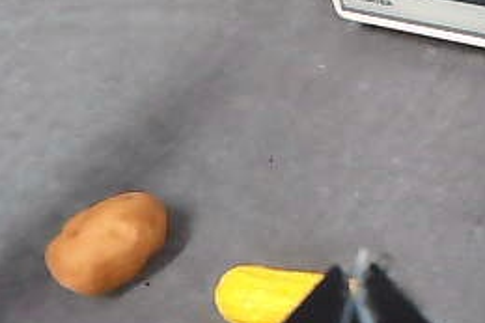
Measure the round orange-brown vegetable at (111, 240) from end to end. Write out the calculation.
Real span ≈ 9.4 cm
Edges: (55, 279), (163, 206)
Span in pixels = √((163 - 55)² + (279 - 206)²) = 130 px
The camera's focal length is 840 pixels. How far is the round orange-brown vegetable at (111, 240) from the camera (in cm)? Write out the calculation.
Distance = focal length · real span / span in pixels = 840 · 9.4 / 130 = 60.7 cm
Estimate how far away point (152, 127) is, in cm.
76.9
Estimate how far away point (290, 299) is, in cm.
56.3
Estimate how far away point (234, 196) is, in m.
0.689
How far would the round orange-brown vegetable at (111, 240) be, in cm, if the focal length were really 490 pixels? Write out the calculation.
Distance = focal length · real span / span in pixels = 490 · 9.4 / 130 = 35.4 cm
